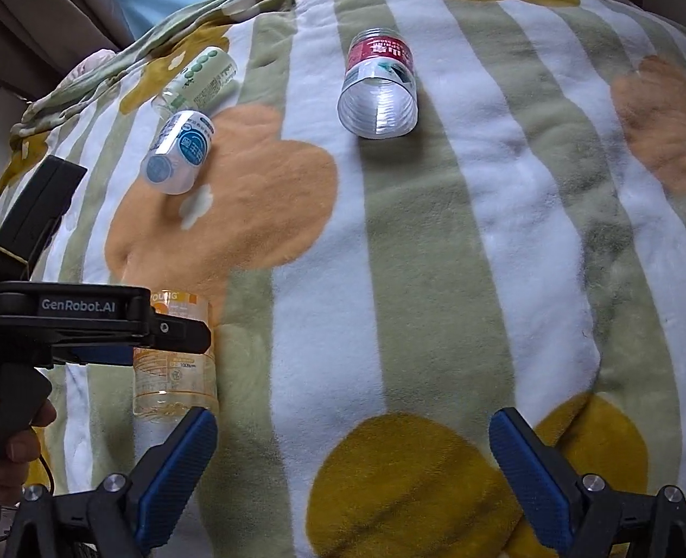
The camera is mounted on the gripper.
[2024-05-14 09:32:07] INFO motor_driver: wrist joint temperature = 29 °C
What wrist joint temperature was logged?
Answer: The logged wrist joint temperature was 29 °C.
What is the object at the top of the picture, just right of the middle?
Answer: It is a clear plastic container with a red label.
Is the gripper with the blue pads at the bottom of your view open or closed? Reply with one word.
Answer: Open
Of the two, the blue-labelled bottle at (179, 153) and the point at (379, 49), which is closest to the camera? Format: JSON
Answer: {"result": "point at (379, 49)"}
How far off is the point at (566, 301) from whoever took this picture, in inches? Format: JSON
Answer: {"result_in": 6.8}
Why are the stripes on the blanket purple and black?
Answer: They're green and white.
